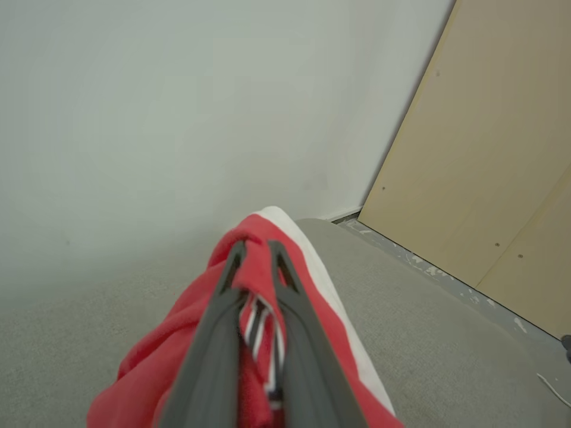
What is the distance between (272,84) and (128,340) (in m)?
0.54

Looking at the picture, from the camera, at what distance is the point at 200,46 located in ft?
1.54

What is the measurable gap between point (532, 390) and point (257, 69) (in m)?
0.67

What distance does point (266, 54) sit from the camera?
0.57 metres

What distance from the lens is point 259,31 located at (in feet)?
1.74

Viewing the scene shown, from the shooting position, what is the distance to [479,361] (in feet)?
1.45

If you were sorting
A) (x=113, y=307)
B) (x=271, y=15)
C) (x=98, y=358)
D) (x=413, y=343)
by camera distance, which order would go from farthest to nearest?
1. (x=271, y=15)
2. (x=413, y=343)
3. (x=113, y=307)
4. (x=98, y=358)

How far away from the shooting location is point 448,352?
438mm

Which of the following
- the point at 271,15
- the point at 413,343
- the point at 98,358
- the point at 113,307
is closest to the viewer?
the point at 98,358

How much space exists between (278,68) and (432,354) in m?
0.57

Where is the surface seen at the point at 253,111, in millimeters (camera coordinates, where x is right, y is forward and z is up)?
(-68, 613, 217)

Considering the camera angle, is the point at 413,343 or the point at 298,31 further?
the point at 298,31

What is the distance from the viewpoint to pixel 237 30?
1.641ft

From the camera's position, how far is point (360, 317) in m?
0.44

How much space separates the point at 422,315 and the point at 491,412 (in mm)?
155

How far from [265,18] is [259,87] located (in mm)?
122

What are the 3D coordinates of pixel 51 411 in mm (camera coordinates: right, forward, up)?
(-196, 220, -168)

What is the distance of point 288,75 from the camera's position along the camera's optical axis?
629mm

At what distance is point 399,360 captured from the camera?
39.3 cm

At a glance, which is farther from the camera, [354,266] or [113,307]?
[354,266]

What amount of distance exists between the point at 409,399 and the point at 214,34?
0.59 meters

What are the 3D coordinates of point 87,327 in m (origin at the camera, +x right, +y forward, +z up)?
(-0.221, 0.303, -0.128)

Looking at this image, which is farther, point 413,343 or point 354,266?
point 354,266
